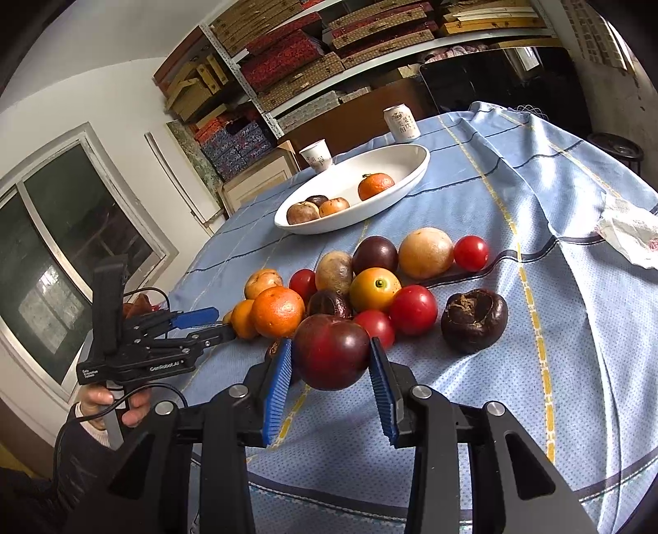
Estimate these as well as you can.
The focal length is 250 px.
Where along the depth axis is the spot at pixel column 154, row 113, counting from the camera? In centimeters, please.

about 119.9 cm

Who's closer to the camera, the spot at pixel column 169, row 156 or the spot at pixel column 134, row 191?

the spot at pixel column 134, row 191

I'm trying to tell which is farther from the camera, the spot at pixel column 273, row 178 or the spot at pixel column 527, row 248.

the spot at pixel column 273, row 178

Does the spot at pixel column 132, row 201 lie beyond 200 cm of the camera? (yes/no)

no

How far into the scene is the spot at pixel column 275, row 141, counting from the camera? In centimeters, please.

about 144.1 cm

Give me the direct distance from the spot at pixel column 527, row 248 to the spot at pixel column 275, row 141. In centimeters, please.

about 164.1 cm

